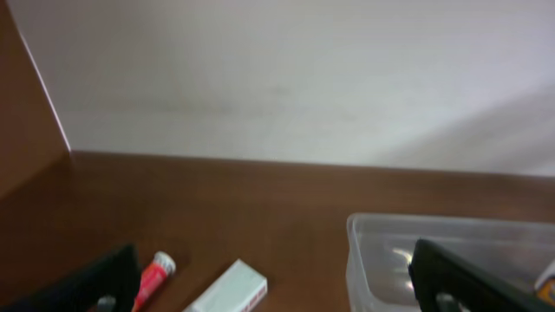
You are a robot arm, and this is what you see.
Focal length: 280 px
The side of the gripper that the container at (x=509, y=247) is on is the right.
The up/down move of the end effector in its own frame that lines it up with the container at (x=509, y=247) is 19.8cm down.
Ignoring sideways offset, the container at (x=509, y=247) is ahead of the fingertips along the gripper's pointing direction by 20.8cm.
